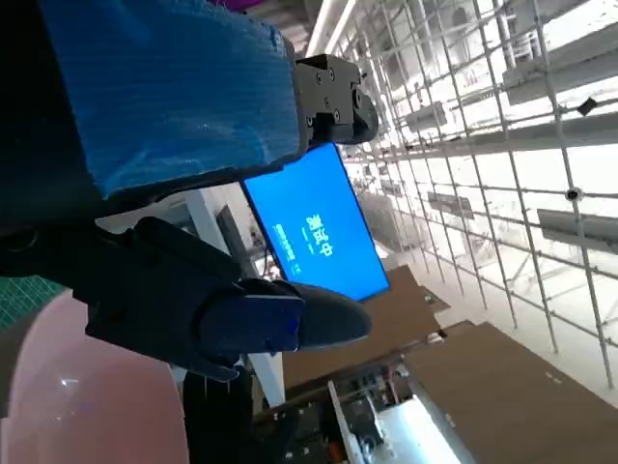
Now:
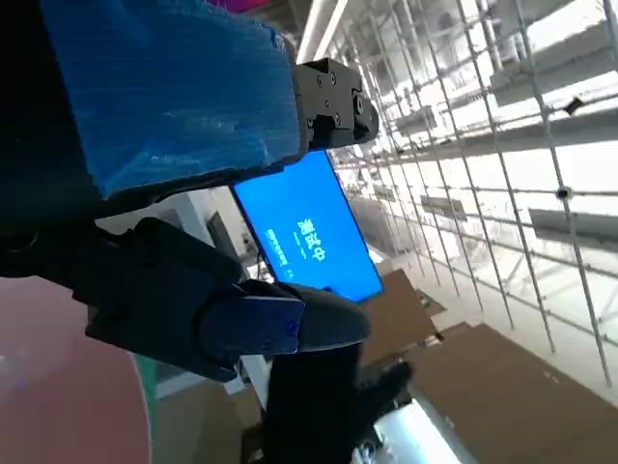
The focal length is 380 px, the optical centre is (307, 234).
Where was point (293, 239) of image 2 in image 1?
[301, 234]
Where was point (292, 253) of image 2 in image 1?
[299, 248]
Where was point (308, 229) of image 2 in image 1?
[316, 225]
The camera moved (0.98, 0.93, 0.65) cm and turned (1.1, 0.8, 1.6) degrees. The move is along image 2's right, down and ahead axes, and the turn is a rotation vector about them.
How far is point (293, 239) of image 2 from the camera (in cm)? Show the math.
Match in image 1: (301, 234)
Lens distortion: small
Corrected for the turn = (301, 234) rotated by (-1.1, -0.8, -1.6) degrees = (296, 242)
Parallax in x = 296 - 293 = 3 px, too small to triangulate
Depth by eye ≈ 134.0 cm
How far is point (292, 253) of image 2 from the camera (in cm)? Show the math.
Match in image 1: (299, 248)
Lens distortion: small
Corrected for the turn = (299, 248) rotated by (-1.1, -0.8, -1.6) degrees = (294, 256)
Parallax in y = 256 - 253 = 3 px, too small to triangulate
Depth by eye ≈ 134.4 cm
